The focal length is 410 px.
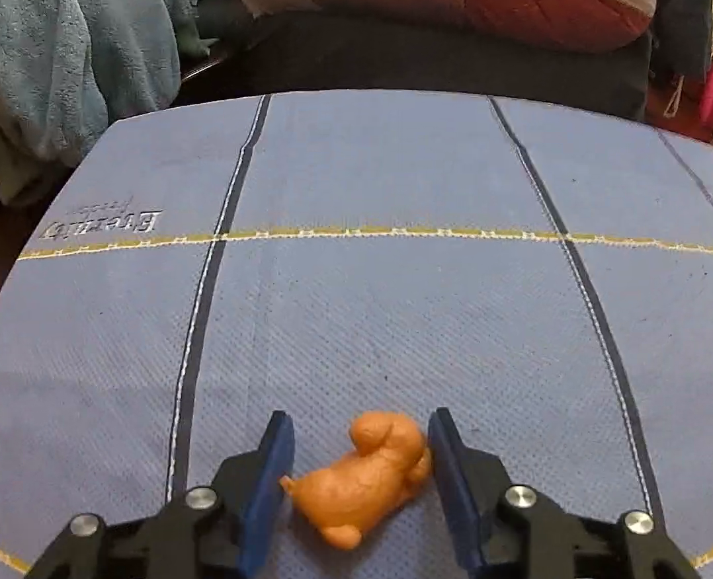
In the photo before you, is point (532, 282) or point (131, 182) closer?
point (532, 282)

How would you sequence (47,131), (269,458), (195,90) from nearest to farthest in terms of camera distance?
1. (269,458)
2. (47,131)
3. (195,90)

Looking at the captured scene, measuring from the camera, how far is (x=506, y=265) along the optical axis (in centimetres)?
16.8

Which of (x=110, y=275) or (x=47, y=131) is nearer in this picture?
(x=110, y=275)

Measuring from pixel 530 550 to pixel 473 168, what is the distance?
0.645 ft

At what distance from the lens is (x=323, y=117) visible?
0.248 meters

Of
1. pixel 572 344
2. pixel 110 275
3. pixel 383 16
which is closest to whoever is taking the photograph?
pixel 572 344

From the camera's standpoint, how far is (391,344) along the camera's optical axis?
0.477 feet

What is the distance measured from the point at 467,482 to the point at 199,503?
5.8 cm

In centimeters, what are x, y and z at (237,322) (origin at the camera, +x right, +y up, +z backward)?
(-4.6, -1.2, -15.3)

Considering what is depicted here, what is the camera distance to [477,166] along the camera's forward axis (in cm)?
21.4

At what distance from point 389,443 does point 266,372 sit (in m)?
0.054

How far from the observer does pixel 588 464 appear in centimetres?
11.4

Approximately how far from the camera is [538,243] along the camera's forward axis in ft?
0.580

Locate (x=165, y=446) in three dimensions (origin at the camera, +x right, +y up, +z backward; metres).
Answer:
(-0.066, -0.053, -0.121)

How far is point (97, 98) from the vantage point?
0.339 metres

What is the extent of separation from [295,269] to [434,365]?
7.0cm

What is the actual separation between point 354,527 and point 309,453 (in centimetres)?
3.2

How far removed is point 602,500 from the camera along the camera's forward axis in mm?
105

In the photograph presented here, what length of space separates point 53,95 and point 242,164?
28.0 centimetres

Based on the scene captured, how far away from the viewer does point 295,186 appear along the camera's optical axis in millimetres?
203

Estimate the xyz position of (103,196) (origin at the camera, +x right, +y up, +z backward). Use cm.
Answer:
(-15.5, 6.0, -21.1)

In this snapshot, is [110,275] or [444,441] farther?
[110,275]
